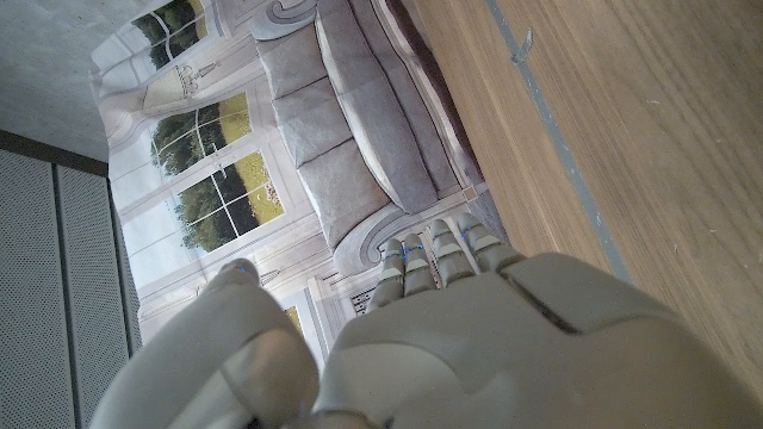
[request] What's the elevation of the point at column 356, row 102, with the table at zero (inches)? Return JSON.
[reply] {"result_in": 8.0}
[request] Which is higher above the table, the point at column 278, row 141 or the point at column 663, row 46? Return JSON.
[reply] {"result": "point at column 278, row 141"}
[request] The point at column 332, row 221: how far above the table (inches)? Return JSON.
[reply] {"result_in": 13.4}
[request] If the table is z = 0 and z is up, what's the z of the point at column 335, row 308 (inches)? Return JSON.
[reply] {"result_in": 15.1}
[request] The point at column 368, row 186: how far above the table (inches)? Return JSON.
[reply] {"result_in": 9.4}
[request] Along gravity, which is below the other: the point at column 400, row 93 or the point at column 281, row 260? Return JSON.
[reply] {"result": "point at column 400, row 93"}
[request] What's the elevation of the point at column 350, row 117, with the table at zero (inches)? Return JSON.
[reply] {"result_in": 8.9}
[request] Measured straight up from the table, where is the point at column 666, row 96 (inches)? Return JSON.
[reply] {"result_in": 0.0}
